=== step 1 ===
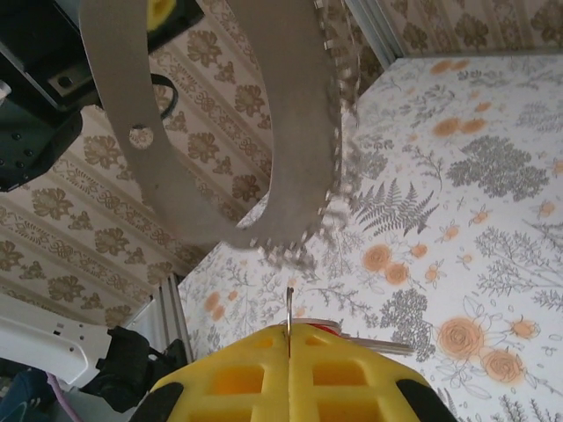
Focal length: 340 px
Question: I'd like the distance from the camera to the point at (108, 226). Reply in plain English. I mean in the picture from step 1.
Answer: About 72.0 cm from the camera.

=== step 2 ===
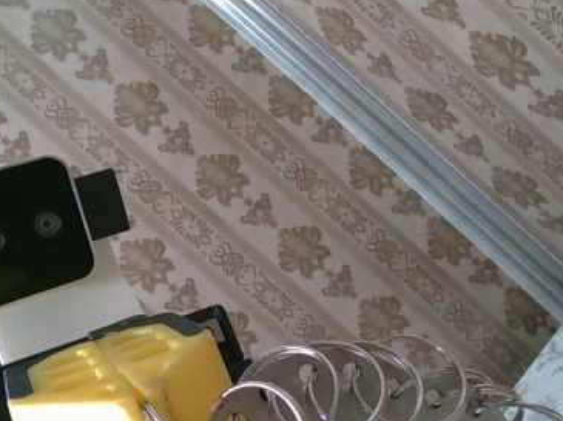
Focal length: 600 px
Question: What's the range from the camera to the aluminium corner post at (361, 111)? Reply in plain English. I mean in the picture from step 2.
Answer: Its depth is about 78.2 cm.

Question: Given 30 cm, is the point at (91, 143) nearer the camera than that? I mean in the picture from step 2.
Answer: No

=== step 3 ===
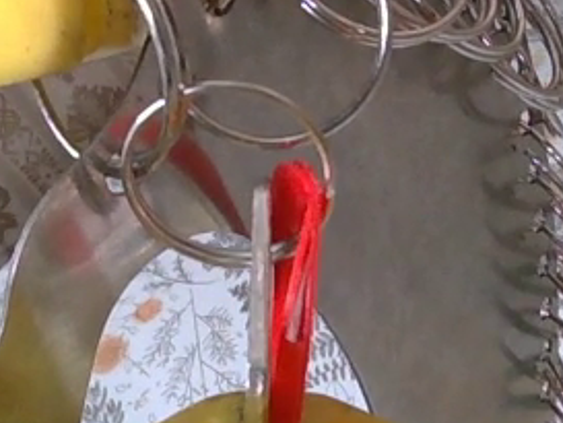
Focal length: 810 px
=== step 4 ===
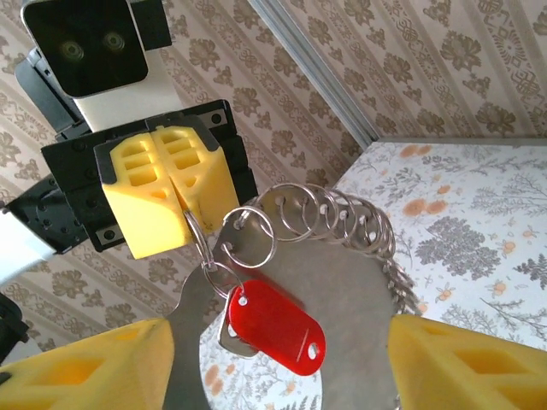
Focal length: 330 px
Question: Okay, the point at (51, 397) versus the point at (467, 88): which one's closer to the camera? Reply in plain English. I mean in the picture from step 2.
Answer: That's the point at (51, 397).

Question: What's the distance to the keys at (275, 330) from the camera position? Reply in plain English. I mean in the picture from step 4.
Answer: About 14.2 cm.

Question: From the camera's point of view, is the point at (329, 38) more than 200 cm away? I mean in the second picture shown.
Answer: No

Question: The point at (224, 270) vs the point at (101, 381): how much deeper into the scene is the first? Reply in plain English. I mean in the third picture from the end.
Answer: Roughly 61.6 cm farther from the camera.

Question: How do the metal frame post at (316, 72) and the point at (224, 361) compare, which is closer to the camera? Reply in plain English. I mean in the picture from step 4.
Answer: That's the point at (224, 361).

